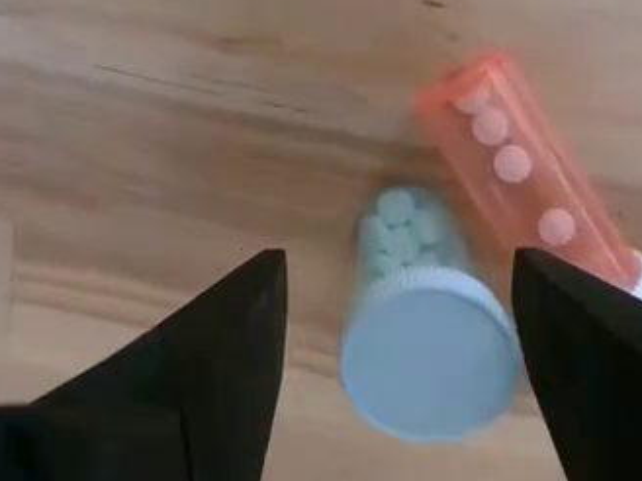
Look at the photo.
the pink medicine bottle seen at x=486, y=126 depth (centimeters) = 15
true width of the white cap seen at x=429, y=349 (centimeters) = 3
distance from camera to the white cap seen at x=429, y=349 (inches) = 4
